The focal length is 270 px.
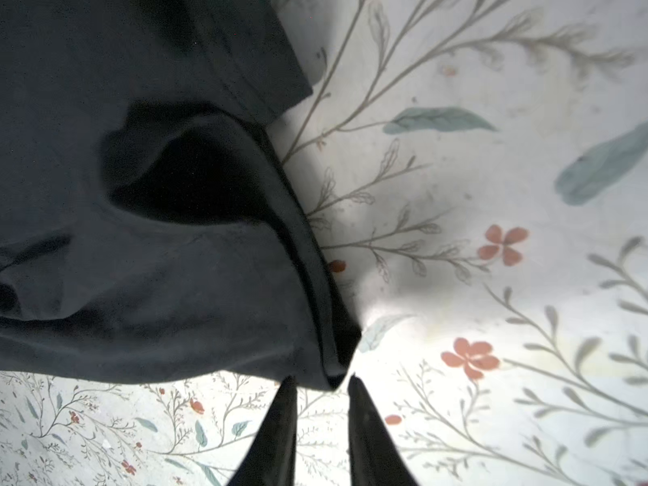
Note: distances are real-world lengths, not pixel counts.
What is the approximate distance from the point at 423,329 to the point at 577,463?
0.242 feet

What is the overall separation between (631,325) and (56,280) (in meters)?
0.262

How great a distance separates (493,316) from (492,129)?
0.062 meters

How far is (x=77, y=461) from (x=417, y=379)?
40.4 cm

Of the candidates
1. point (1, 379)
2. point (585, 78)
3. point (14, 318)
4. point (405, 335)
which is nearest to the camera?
point (585, 78)

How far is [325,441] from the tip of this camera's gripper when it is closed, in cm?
8.1

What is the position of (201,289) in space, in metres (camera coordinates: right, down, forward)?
(-0.061, 0.022, 0.135)

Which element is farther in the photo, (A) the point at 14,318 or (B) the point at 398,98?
(A) the point at 14,318

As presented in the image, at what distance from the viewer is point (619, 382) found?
0.308 feet

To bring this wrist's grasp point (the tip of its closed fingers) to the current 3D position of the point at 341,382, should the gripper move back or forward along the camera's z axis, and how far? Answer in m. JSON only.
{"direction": "forward", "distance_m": 0.035}

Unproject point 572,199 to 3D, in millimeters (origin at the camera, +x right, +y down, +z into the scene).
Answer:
(76, -12, 83)

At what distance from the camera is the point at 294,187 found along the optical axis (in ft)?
0.375

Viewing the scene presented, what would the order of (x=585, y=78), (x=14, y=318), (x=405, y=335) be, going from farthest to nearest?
1. (x=14, y=318)
2. (x=405, y=335)
3. (x=585, y=78)

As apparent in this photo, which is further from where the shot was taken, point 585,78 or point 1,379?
point 1,379

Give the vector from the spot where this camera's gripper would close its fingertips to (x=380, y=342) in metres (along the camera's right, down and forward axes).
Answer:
(0.027, -0.007, 0.028)

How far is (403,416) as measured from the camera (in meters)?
0.131

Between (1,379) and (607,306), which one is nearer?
(607,306)

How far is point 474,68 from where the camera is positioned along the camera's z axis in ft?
0.268

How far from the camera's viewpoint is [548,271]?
91 mm

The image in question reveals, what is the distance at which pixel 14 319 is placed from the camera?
0.603 ft

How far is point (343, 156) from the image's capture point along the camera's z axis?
4.07 inches

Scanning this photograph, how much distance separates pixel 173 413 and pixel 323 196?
198 mm

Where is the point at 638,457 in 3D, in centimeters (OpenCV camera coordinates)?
(11.2, 7.1, 9.9)

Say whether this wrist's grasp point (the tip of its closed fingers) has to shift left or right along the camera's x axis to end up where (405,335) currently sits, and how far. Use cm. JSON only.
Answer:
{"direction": "right", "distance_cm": 3.6}

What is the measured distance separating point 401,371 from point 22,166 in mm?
210

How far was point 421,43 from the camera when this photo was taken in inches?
3.32

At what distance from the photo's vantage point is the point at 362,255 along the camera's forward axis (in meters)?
0.113
